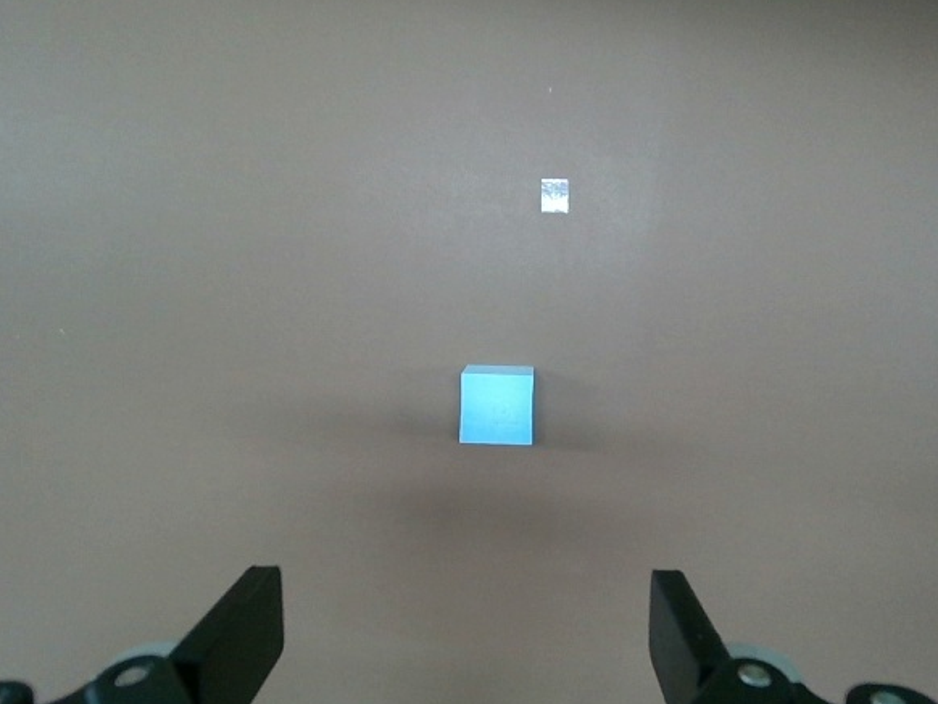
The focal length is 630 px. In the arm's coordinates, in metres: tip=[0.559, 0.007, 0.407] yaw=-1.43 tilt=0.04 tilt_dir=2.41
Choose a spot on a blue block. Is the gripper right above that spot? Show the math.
Blue block: pixel (497, 393)
Where the gripper would land: (509, 367)
Offset right in the image ≈ -0.010 m
Offset up in the image ≈ -0.019 m
Image right, in the arm's axes = (cos(yaw), sin(yaw)) = (cos(-1.43), sin(-1.43)) = (0.140, -0.990)
Image up, in the arm's axes = (-sin(yaw), cos(yaw)) = (0.990, 0.140)
Move = offset right × image right + offset up × image up = -0.010 × (0.140, -0.990) + (-0.019) × (0.990, 0.140) = (-0.020, 0.007) m
Goal = tip + move = (0.559, 0.007) + (-0.020, 0.007) = (0.539, 0.014) m
Length of the move = √((-0.020)² + 0.007²) = 0.021 m
Lined up (within 0.02 m)? 0.021 ≥ 0.02, so no
